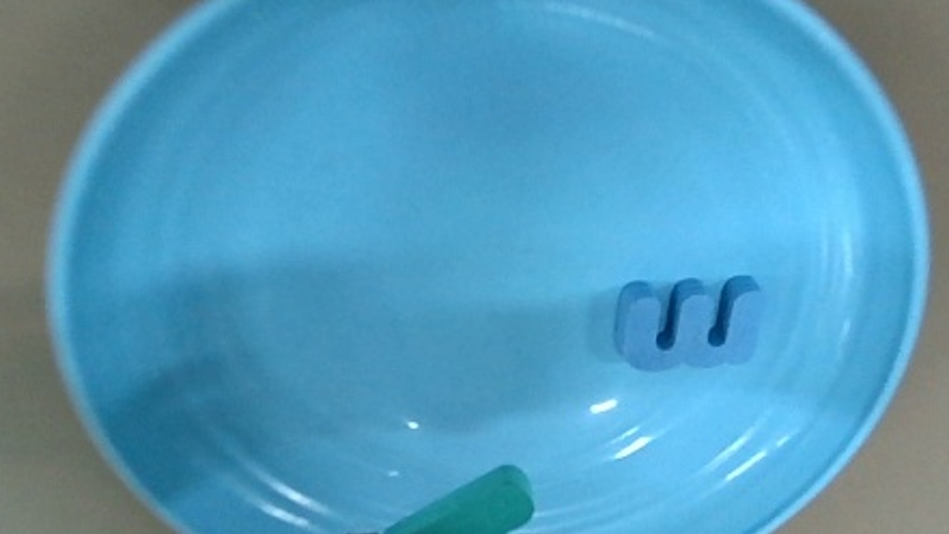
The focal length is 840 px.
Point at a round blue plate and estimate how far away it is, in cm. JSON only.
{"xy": [235, 173], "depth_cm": 18.4}
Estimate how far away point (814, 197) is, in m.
0.193
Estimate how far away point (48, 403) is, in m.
0.221
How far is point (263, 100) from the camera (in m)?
0.175
